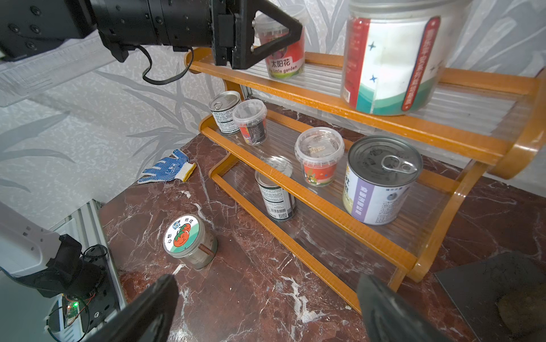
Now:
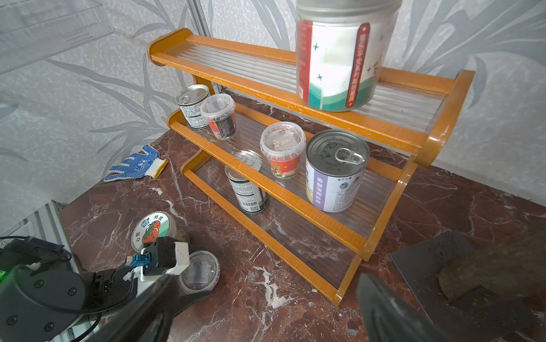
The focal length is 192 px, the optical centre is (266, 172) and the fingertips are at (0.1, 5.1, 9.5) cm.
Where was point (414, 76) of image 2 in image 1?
[482, 75]
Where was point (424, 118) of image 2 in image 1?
[497, 122]
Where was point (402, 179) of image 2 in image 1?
[459, 191]
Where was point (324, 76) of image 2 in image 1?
[379, 77]
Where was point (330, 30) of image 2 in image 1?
[391, 27]
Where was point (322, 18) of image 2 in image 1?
[384, 14]
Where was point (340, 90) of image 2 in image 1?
[396, 92]
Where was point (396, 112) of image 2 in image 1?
[462, 116]
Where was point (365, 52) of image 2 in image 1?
[431, 49]
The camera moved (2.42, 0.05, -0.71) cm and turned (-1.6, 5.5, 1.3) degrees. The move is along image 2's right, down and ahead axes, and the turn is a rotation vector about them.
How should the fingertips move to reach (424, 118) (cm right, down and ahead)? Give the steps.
Same point in image 1: (497, 122)
Lens distortion: small
Without the rotation = (497, 122) rotated by (1.6, -5.5, -1.3) degrees = (457, 117)
Shift in x = 457 - 424 = 33 px
Pixels from centre = 457 - 266 = 191 px
Depth = (focal length * move right - pixels from centre * move ahead) / shift = (192 * 2.42 - 191 * (-0.71)) / 33 = (464.64 - (-135.61)) / 33 = 600.25 / 33 = 18.2 cm
Right of the camera: about 15.0 cm
Down from the camera: about -4.8 cm
Offset = (right, down, depth) - fingertips = (15.0, -4.8, 18.2) - (0.1, 5.1, 9.5) = (14.9, -9.9, 8.7) cm
Between the fingers? no
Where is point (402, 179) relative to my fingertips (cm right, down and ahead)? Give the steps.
Same point in image 1: (459, 191)
Lens distortion: small
Without the rotation = (459, 191) rotated by (1.6, -5.5, -1.3) degrees = (425, 180)
Shift in x = 425 - 402 = 23 px
Pixels from centre = 425 - 266 = 159 px
Depth = (focal length * move right - pixels from centre * move ahead) / shift = (192 * 2.42 - 159 * (-0.71)) / 23 = (464.64 - (-112.89)) / 23 = 577.53 / 23 = 25.1 cm
Right of the camera = (x - centre x) * depth / focal length = (402 - 266) * 25.1 / 192 = 17.8 cm
Down from the camera = (y - centre y) * depth / focal length = (179 - 172) * 25.1 / 192 = 0.9 cm
Offset = (right, down, depth) - fingertips = (17.8, 0.9, 25.1) - (0.1, 5.1, 9.5) = (17.7, -4.2, 15.6) cm
Between the fingers? no
